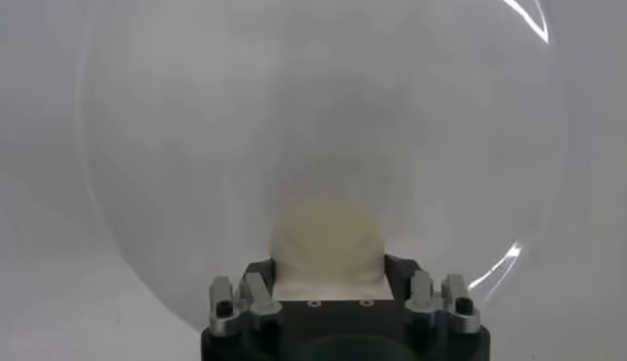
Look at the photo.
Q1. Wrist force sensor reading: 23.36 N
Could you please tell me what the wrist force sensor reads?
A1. 23.36 N

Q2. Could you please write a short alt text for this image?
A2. A robot gripper with a pale, blurry piece at its center faces a large, round, see-through object on a light grey surface.

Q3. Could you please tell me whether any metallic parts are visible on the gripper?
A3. Yes, there are silver metallic parts on the gripper.

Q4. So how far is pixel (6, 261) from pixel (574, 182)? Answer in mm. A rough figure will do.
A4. The segment joining pixel (6, 261) and pixel (574, 182) has a length of 406 mm.

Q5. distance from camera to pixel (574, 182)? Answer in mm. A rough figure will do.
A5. In camera coordinates, pixel (574, 182) has a depth of 286 mm.

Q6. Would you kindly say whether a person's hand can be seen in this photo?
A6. No, no person's hand can be seen.

